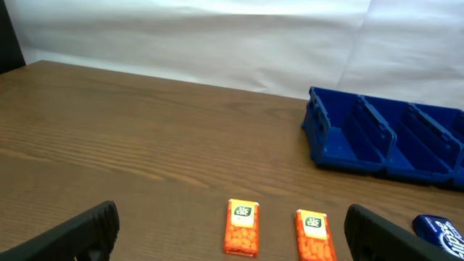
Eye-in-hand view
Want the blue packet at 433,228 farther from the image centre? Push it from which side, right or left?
left
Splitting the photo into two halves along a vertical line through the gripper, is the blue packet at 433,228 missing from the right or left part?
left
